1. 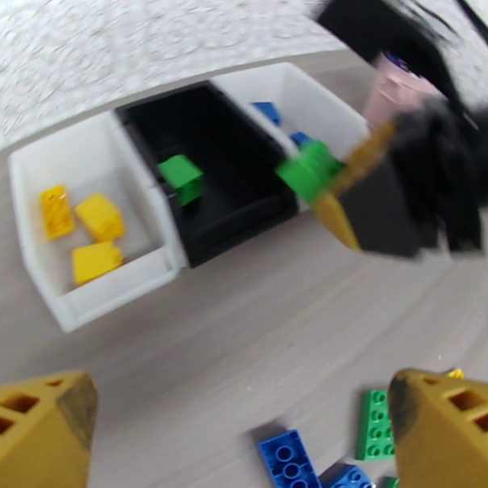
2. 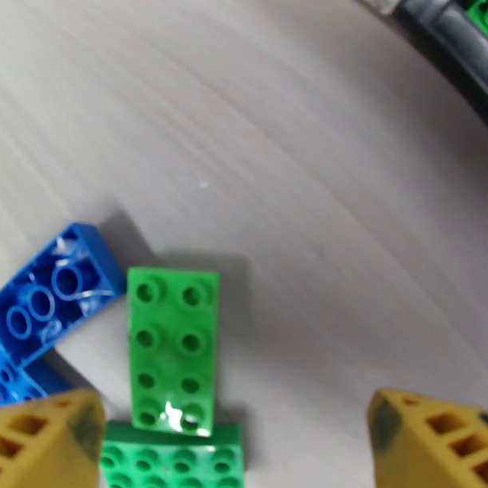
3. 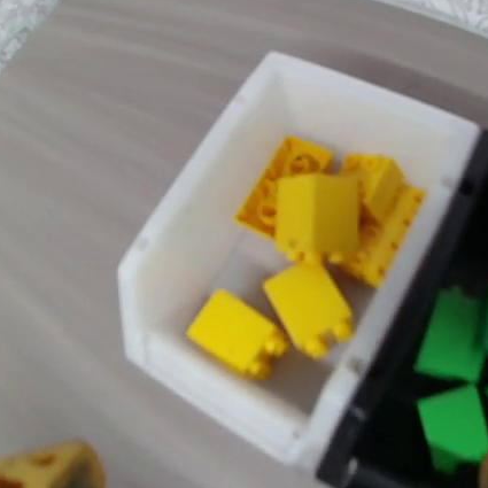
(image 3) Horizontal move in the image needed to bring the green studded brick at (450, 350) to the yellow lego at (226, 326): left.
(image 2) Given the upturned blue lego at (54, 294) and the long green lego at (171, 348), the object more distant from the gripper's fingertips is the upturned blue lego.
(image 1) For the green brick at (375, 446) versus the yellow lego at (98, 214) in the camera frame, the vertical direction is down.
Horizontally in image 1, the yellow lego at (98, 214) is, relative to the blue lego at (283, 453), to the left.
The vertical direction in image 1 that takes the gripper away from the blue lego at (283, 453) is up.
